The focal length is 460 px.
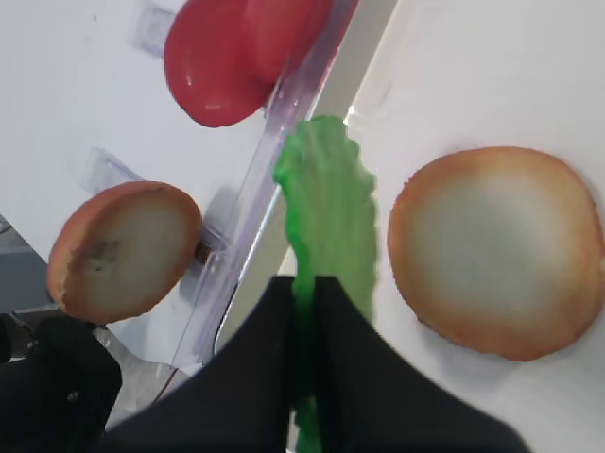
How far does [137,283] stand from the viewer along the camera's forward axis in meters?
0.287

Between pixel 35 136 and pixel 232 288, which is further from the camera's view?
pixel 35 136

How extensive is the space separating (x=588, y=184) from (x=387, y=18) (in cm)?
13.1

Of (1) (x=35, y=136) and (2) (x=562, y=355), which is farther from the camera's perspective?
(1) (x=35, y=136)

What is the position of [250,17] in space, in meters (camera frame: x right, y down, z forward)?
(-0.025, -0.089, 0.212)

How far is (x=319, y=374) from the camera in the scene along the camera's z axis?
0.102 metres

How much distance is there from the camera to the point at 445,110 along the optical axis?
0.236 meters

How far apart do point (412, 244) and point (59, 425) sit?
0.332 metres

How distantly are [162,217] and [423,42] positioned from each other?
17.8cm

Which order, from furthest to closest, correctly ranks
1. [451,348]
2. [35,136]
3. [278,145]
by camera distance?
[35,136] > [278,145] > [451,348]

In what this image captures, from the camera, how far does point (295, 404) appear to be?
0.110 metres

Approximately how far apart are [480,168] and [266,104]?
0.429ft

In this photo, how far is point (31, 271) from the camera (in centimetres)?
90.7

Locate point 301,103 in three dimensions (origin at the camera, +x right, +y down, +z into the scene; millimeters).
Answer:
(-2, -65, 273)

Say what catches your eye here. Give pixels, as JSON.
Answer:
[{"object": "green lettuce leaf", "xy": [326, 209]}]

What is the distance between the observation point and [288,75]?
0.863 feet

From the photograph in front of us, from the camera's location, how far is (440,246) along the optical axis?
21.9 cm

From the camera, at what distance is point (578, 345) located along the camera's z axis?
20.3cm
